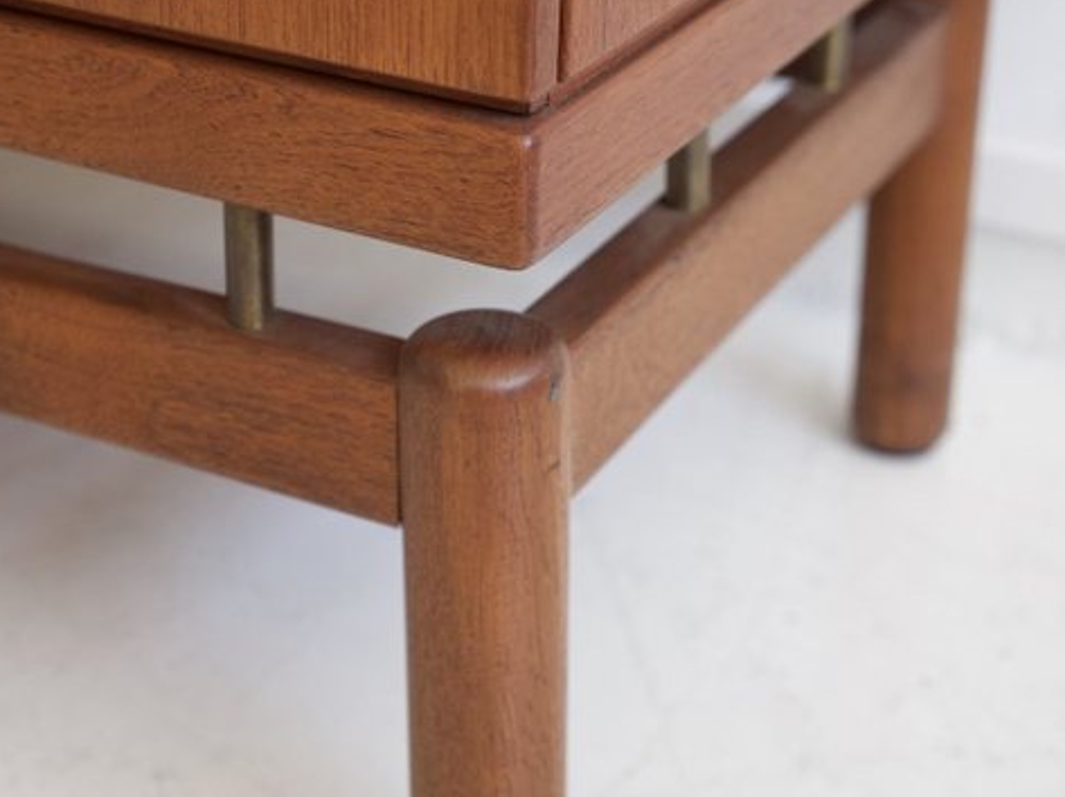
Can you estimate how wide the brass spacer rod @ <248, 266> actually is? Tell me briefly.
14 millimeters wide.
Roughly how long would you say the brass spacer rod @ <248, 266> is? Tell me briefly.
38 millimeters end to end.
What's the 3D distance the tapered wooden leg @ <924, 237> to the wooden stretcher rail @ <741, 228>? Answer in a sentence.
It's about 261 millimeters.
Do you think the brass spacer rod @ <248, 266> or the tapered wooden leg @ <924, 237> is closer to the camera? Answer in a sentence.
The closer one is the brass spacer rod.
